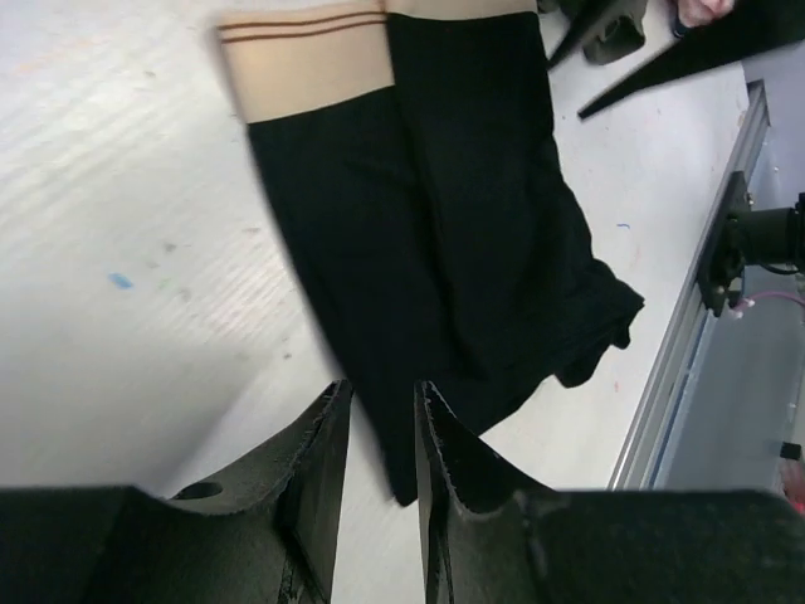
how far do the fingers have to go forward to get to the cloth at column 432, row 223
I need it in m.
0.108 meters
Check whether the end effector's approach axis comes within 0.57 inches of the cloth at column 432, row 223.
No
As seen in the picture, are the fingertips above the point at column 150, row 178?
No
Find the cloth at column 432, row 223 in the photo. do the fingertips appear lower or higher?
Lower
